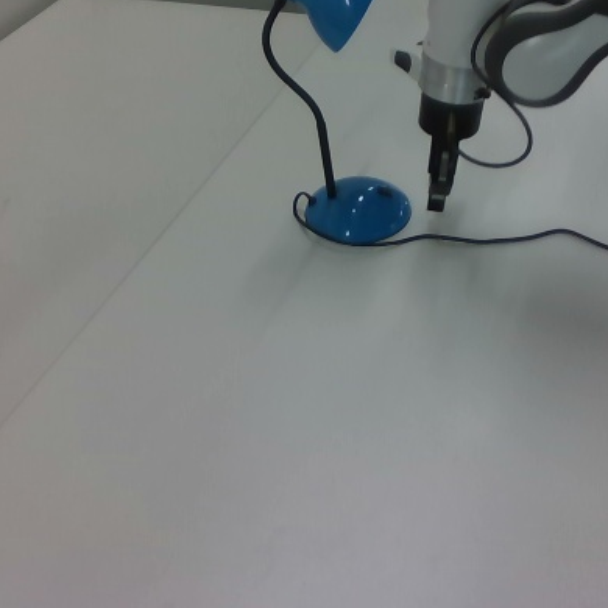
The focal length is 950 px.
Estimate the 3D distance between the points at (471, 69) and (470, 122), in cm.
7.7
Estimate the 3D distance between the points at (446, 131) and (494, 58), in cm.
16.8
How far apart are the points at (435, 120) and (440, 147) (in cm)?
3.5
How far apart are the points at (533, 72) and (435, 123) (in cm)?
19.5
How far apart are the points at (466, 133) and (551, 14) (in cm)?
21.9
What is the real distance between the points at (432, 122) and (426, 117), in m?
0.011
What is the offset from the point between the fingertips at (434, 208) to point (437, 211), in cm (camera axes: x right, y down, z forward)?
0.2, 0.4, -1.4
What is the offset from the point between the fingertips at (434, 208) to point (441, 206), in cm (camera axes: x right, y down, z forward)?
0.8, -0.2, -1.3
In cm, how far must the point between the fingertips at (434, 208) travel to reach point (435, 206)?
1.7
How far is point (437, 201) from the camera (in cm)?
120.1
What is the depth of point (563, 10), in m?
0.920
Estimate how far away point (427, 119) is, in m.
1.113
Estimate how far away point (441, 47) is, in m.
1.045
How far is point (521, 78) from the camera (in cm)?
93.8
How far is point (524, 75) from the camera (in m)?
0.934
